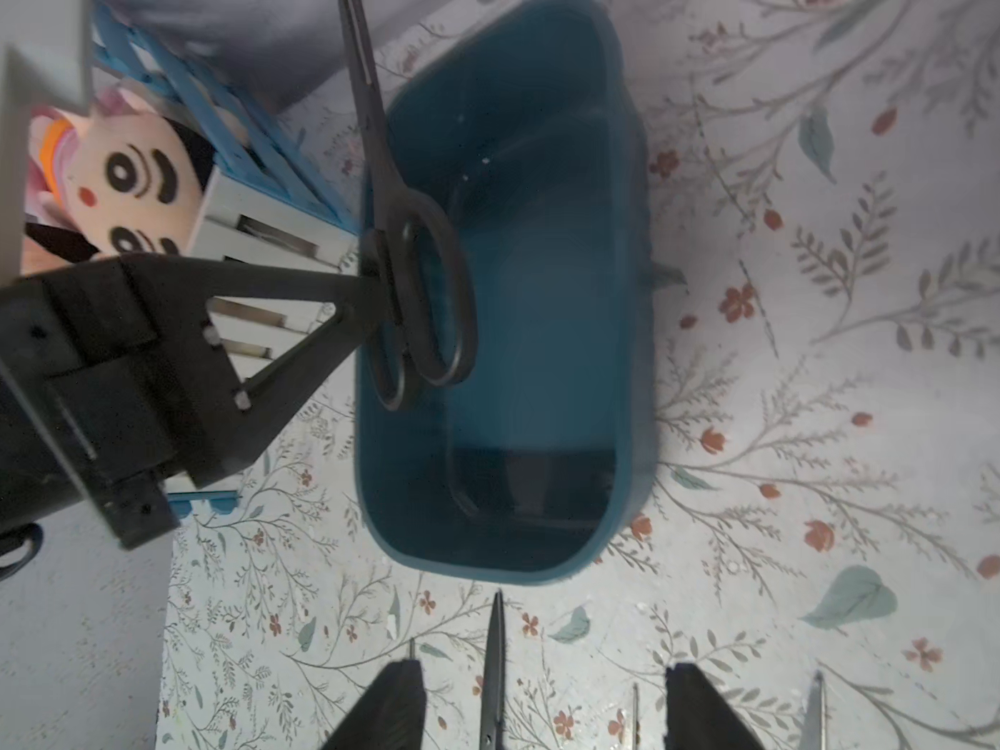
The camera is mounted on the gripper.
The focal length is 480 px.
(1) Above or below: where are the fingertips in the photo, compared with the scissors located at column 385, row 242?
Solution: below
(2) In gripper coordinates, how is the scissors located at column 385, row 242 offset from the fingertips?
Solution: left by 2.6 inches, up by 2.4 inches and forward by 5.7 inches
